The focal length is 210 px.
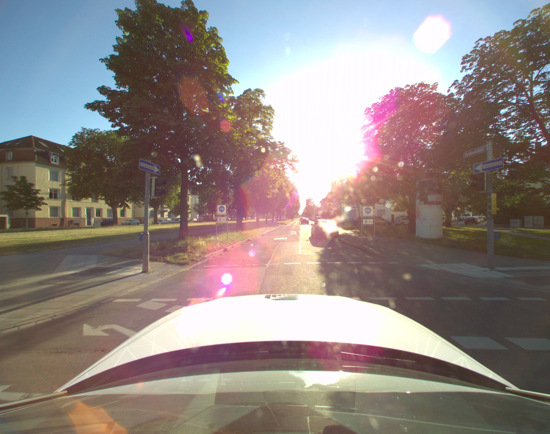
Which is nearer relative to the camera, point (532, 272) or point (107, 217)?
point (532, 272)

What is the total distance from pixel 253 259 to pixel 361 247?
5.82m

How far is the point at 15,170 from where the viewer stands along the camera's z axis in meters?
35.6

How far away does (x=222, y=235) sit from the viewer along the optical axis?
55.3 feet

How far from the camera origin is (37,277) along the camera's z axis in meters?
5.64

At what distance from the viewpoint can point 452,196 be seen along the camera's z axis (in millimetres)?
23183

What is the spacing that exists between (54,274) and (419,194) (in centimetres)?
1691

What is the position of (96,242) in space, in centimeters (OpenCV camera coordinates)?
(-1221, 177, 1380)

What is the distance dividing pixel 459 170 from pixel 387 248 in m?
7.30

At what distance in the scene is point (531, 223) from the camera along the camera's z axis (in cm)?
2496

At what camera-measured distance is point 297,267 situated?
6.66 meters

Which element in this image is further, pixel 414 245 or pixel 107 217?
pixel 107 217

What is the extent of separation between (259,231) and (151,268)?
16.5 m

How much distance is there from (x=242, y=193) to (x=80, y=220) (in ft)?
135

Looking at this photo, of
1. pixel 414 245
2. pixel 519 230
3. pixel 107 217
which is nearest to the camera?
pixel 414 245

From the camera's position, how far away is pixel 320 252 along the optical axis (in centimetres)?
976

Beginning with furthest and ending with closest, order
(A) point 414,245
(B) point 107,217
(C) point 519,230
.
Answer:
(B) point 107,217, (C) point 519,230, (A) point 414,245

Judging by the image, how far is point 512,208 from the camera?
2715cm

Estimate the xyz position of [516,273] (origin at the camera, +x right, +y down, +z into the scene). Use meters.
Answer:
(6.52, 1.57, 5.65)

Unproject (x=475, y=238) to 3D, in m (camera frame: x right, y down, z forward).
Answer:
(13.46, 1.53, 14.10)

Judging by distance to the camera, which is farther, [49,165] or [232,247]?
[49,165]

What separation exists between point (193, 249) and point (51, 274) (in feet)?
14.5

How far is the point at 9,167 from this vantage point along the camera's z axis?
35.6 meters
